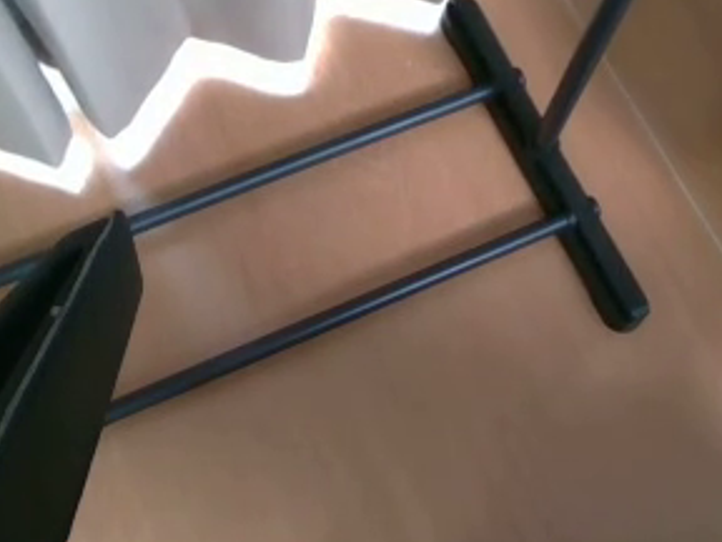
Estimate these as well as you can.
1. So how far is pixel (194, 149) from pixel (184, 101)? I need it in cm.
Around 5.8 centimeters, point to point.
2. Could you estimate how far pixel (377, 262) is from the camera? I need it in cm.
Roughly 83.2 centimeters.
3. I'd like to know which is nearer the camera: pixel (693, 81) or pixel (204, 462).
Going with pixel (204, 462).
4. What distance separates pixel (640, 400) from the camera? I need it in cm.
About 79.0 centimeters.
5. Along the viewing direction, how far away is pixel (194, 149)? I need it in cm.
Around 87.2 centimeters.
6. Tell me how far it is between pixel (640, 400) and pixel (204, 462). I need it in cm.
Around 42.2 centimeters.
